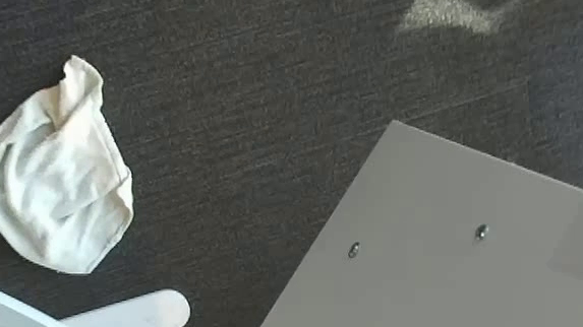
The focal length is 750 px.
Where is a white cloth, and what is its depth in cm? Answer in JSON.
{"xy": [37, 176], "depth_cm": 117.8}
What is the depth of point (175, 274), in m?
1.342
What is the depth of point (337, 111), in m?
1.313
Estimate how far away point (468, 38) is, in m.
1.327
